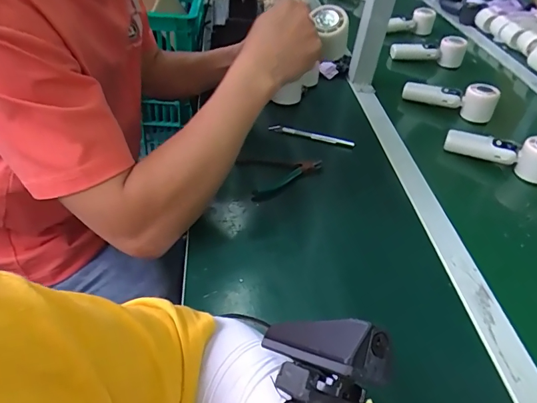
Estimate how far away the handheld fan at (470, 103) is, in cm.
78.2
